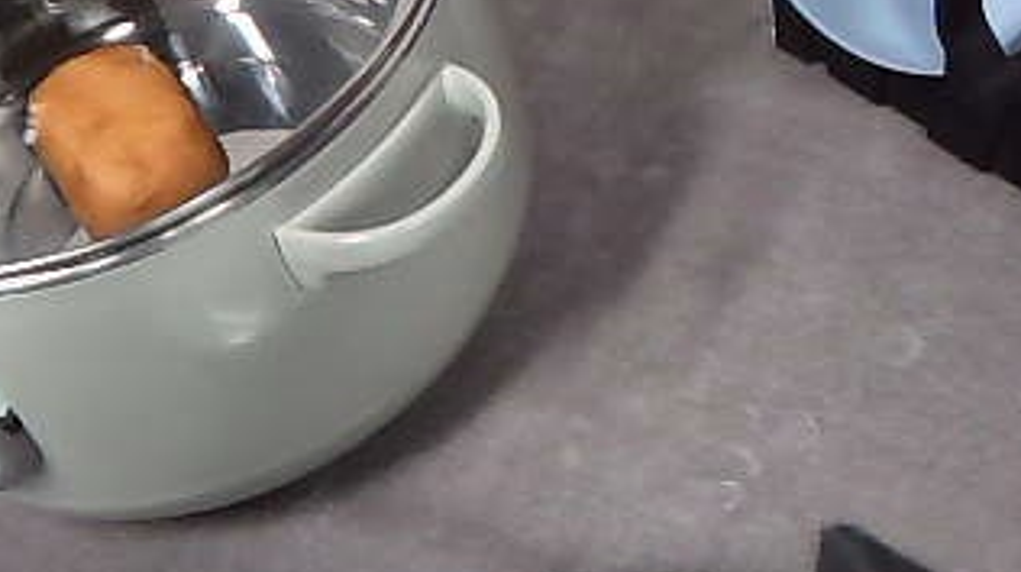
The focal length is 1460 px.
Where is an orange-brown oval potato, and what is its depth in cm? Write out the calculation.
Location: (127, 143)
Opposite edges: (53, 173), (184, 96)
Span in the image = sqrt((184 - 53)^2 + (173 - 96)^2) = 152 px
Physical span ≈ 4.9 cm
Depth = focal length * physical span / span in the image = 1460 * 4.9 / 152 = 47.1 cm
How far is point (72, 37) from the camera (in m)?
0.52
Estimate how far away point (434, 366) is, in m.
0.45
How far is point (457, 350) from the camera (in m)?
0.46
